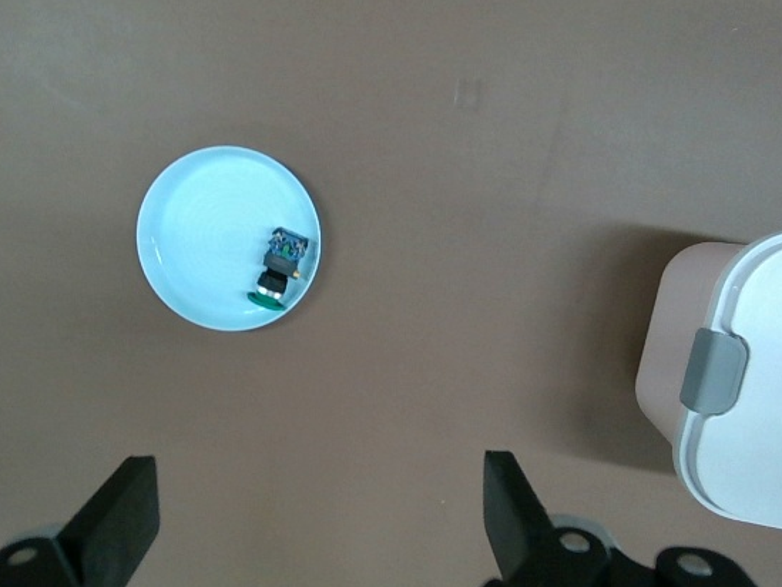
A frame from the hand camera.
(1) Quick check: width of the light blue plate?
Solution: Around 18.3 centimeters across.
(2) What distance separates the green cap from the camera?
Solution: Close to 53.8 centimeters.
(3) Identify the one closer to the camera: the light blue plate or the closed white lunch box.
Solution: The closed white lunch box is nearer.
